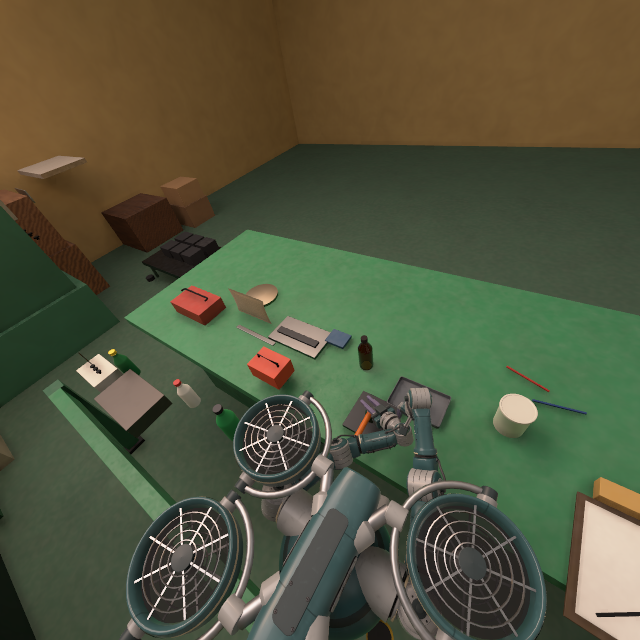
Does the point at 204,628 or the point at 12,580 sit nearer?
the point at 204,628

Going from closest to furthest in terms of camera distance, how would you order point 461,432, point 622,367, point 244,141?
point 461,432, point 622,367, point 244,141

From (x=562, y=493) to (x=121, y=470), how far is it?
1694 millimetres

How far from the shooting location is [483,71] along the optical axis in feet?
15.566

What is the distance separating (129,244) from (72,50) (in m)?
2.420

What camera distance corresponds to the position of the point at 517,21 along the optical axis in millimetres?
4215

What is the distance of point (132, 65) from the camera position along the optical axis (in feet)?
14.170

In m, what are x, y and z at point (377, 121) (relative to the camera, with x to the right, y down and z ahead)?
(1.178, -4.066, 6.113)

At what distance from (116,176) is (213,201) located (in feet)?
5.030

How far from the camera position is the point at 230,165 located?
6102 mm

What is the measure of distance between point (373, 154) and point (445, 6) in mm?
2216

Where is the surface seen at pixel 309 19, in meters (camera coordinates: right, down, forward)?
(-0.197, -5.650, 5.612)

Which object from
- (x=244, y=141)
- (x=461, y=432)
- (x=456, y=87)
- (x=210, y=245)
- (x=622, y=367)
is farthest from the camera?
(x=244, y=141)

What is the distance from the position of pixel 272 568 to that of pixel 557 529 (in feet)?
4.620

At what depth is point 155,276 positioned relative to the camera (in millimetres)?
4018

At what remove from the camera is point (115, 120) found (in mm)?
4351

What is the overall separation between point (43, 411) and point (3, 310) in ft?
3.146

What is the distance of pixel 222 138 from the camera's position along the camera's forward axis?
5.784 meters

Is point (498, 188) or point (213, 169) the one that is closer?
point (498, 188)

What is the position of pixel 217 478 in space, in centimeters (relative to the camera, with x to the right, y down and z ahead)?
(-68.8, 106.5, 200.5)

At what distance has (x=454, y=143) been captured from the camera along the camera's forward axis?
5.608m

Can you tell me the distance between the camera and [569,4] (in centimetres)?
387.7

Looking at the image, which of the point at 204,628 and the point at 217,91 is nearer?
the point at 204,628
